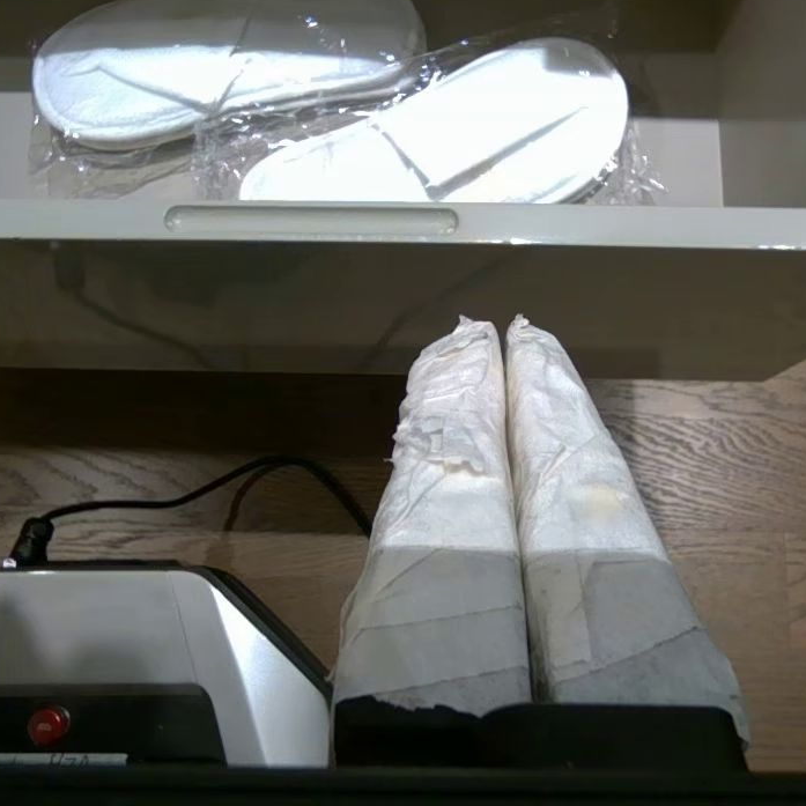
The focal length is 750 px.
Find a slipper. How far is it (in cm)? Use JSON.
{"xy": [197, 50], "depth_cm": 51.3}
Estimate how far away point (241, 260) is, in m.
0.32
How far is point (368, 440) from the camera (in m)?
0.91
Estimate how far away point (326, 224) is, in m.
0.30
